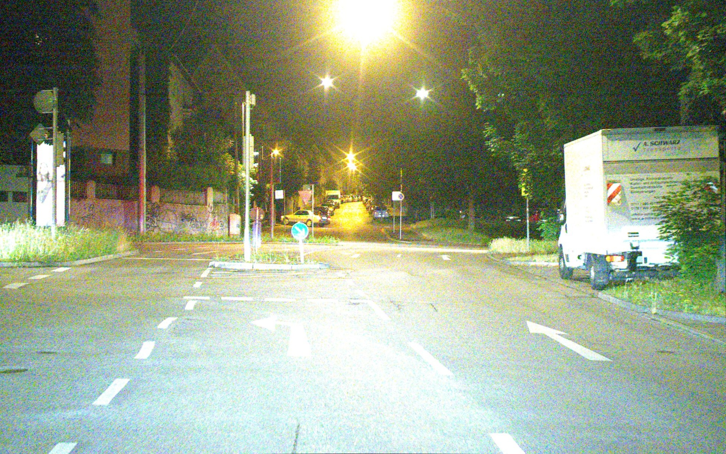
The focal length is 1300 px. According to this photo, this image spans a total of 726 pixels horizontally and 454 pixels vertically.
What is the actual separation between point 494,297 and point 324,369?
1107 cm

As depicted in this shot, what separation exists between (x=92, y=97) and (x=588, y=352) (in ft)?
103

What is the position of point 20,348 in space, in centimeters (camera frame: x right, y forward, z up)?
(-357, 1359, -131)

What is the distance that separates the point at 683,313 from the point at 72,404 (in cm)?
1126

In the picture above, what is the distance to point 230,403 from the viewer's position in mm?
10088

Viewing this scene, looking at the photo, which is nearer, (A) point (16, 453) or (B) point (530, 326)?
(A) point (16, 453)

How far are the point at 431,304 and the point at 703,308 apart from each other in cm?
456

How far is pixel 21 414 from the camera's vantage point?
369 inches

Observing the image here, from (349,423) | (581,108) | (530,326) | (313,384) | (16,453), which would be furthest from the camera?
(581,108)

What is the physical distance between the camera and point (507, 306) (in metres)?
21.0

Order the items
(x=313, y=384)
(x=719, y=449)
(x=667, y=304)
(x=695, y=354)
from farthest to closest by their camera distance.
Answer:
1. (x=667, y=304)
2. (x=695, y=354)
3. (x=313, y=384)
4. (x=719, y=449)

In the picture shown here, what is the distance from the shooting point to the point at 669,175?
23612 millimetres

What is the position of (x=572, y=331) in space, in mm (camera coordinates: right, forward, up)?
(2811, 17184, -1434)

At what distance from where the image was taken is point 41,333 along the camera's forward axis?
1510 cm

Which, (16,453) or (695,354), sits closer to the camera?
(16,453)

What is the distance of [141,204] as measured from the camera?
6075cm

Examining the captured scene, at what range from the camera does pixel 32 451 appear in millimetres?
8034

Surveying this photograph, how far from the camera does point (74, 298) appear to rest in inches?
821

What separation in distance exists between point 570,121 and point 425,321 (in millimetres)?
17711

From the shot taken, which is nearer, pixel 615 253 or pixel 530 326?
pixel 530 326

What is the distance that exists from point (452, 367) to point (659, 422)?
3295 mm

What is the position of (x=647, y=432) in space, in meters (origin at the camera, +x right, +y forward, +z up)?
(2.03, 9.16, -1.47)

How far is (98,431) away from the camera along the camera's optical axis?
28.6 feet
